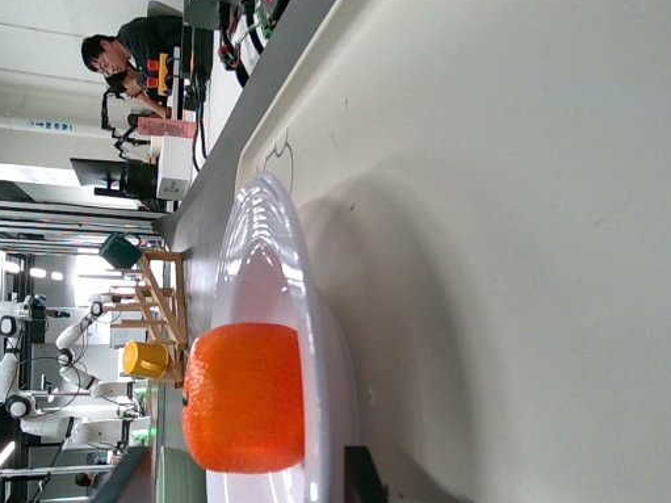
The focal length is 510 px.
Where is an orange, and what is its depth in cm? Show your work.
Position in the image: (244, 401)
Edge pixels: (243, 323), (243, 472)
Size in the image = 472 - 323 = 149 px
Actual size ≈ 6.3 cm
Depth = focal length × actual size / size in the image = 510 × 6.3 / 149 = 21.6 cm
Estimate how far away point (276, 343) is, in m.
0.213
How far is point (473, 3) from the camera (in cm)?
13.6
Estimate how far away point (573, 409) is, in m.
0.098
